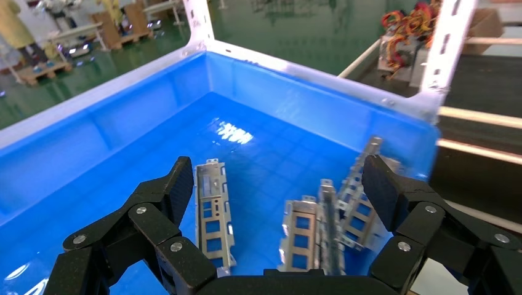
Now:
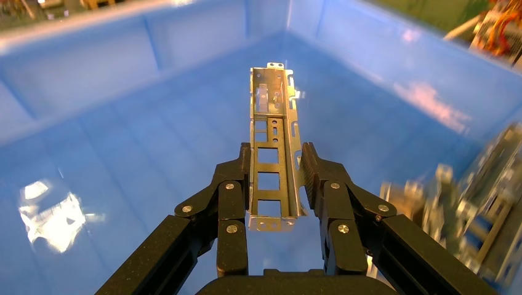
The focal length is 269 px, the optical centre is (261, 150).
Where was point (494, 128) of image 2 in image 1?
[366, 141]
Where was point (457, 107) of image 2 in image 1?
[340, 131]
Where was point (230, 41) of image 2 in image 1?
[166, 112]
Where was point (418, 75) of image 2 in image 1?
[309, 112]
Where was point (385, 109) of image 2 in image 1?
[293, 142]
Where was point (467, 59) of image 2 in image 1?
[333, 98]
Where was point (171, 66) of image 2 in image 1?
[119, 143]
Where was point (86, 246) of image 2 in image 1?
out of view
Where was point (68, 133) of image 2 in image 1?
[37, 218]
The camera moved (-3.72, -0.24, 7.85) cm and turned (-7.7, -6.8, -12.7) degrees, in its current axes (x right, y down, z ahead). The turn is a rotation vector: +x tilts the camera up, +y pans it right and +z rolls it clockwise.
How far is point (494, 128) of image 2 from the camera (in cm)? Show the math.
In image 1: (366, 141)
Lens distortion: small
Without the rotation = (366, 141) rotated by (7.7, 6.8, 12.7) degrees = (409, 132)
Disparity in x = 409 - 494 = -85 px
Pixels from centre = 409 - 261 = 148 px
Depth = (focal length × move right - pixels from centre × move ahead) / disparity = (269 × (-3.72) - 148 × 7.85) / (-85) = (-1000.68 - 1161.8) / (-85) = -2162.48 / (-85) = 25.4 cm
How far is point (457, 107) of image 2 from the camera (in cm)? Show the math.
In image 1: (340, 131)
Lens distortion: small
Without the rotation = (340, 131) rotated by (7.7, 6.8, 12.7) degrees = (384, 115)
Disparity in x = 384 - 457 = -73 px
Pixels from centre = 384 - 261 = 123 px
Depth = (focal length × move right - pixels from centre × move ahead) / disparity = (269 × (-3.72) - 123 × 7.85) / (-73) = (-1000.68 - 965.55) / (-73) = -1966.23 / (-73) = 26.9 cm
